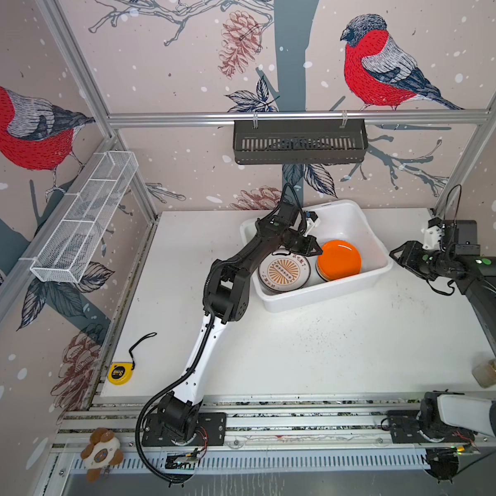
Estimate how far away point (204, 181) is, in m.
1.151
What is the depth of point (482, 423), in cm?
51.4
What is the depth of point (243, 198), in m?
1.228
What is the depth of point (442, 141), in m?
1.040
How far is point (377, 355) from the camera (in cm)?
87.9
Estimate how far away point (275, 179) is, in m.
1.158
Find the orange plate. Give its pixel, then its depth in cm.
(338, 258), 102.6 cm
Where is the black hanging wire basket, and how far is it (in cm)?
(263, 143), 95.5 cm
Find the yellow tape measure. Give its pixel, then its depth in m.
(118, 373), 0.821 m
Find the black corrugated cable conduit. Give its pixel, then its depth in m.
(176, 384), 0.660 m
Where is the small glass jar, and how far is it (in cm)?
(493, 371), 75.8 cm
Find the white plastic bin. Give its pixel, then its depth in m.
(347, 220), 1.119 m
